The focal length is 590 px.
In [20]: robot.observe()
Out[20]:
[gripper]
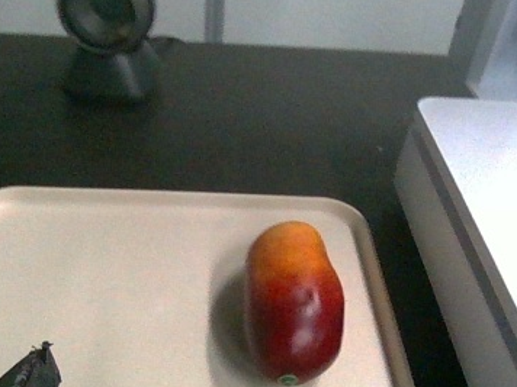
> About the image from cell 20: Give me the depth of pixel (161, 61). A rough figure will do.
around 66cm
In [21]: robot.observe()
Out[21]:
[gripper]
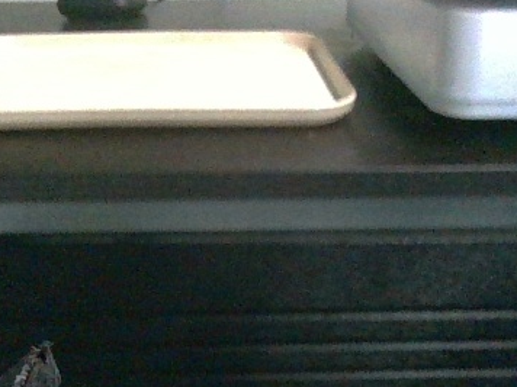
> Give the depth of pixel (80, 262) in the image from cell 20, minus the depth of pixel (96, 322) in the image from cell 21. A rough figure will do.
9cm
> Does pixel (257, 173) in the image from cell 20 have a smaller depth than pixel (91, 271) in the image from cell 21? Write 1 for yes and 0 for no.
0
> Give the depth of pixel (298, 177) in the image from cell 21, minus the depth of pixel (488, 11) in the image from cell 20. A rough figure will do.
-22cm
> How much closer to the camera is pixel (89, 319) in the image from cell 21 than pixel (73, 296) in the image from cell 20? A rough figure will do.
6cm
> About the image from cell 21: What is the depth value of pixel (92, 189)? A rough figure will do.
around 29cm
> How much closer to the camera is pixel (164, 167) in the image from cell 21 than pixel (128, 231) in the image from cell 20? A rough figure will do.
14cm
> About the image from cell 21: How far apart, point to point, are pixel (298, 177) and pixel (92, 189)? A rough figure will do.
around 10cm
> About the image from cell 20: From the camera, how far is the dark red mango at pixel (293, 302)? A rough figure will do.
around 32cm
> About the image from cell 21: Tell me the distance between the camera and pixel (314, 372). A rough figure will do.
around 34cm
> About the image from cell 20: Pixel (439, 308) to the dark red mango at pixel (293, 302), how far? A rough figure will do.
around 11cm
